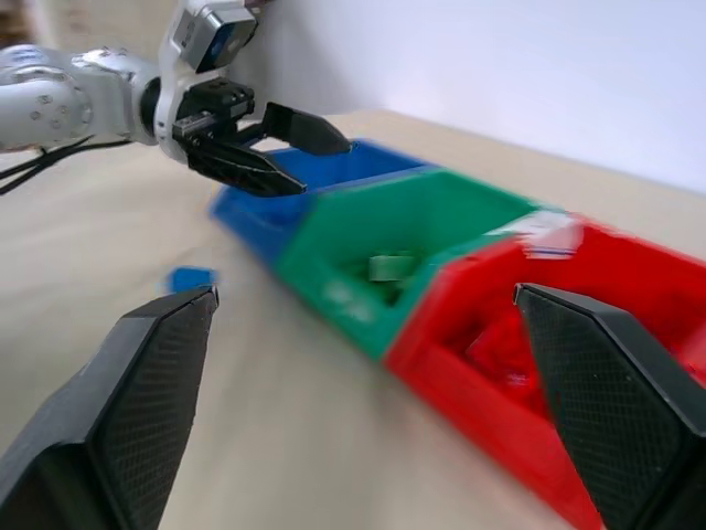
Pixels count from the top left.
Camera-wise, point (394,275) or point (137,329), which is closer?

Point (137,329) sits closer.

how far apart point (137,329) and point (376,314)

It comes to 0.194 m.

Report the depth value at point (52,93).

Depth: 0.285 m.

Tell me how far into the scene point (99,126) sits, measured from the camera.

That's 0.315 m.

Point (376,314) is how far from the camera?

Estimated at 0.257 m.

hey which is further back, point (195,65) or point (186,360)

Point (195,65) is the farther one.

